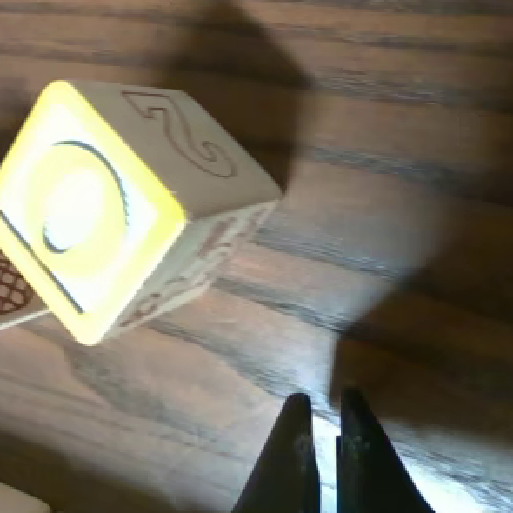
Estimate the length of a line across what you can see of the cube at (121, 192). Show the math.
Actual size ≈ 4.0 cm
Opposite edges: (32, 282), (204, 110)
Size in the image = √((204 − 32)² + (282 − 110)²) = 243 px
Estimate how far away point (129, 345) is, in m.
0.12
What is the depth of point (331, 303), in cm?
10.1
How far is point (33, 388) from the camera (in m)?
0.14
